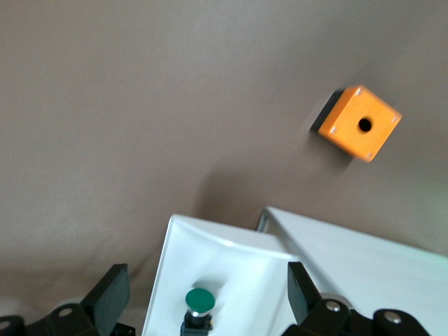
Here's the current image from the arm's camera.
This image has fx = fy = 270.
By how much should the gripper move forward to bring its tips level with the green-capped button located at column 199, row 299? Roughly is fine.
16 cm from the fingertips.
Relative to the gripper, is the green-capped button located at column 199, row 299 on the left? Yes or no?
yes
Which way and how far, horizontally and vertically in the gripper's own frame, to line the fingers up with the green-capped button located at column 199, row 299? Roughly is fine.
You'd move 2 cm to the left and 12 cm down.
